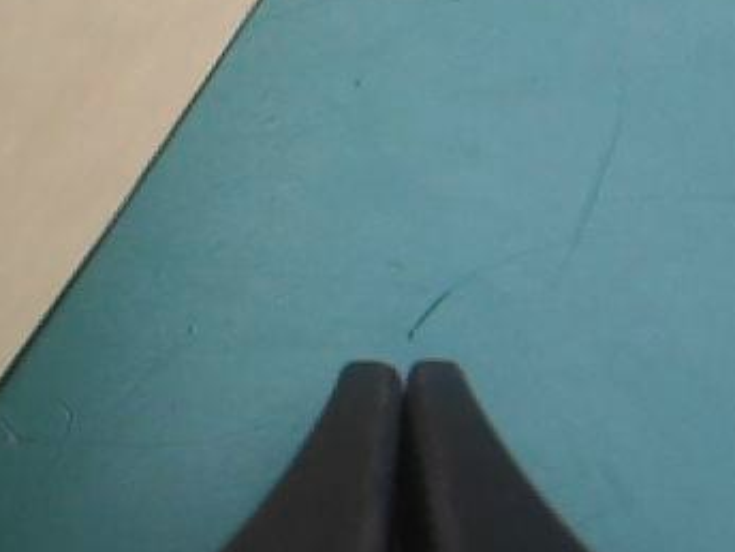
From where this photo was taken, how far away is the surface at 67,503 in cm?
18.7 centimeters.
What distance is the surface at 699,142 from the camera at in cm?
20.8 centimeters.
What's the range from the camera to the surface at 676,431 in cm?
19.4 centimeters.
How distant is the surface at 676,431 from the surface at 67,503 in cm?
10.7 centimeters.
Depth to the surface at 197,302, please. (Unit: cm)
19.6 centimeters.
